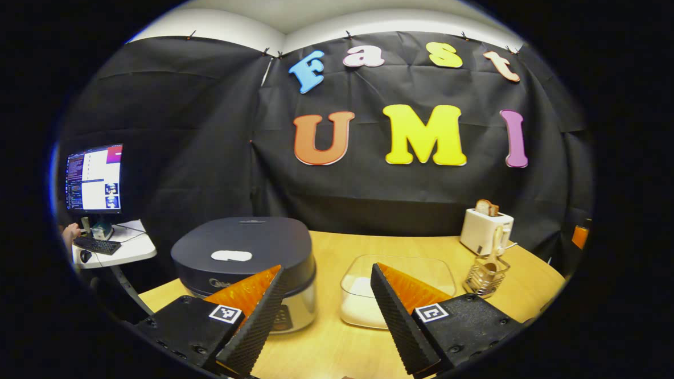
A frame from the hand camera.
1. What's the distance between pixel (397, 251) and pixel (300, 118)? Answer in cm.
roughly 80.9cm
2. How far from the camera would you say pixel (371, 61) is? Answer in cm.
roughly 67.8cm
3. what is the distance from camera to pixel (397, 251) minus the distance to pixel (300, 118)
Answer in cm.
roughly -27.7cm
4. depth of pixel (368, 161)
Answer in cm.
roughly 73.1cm
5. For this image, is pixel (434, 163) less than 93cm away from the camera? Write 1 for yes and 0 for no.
1
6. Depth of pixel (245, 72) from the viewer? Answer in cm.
roughly 78.1cm
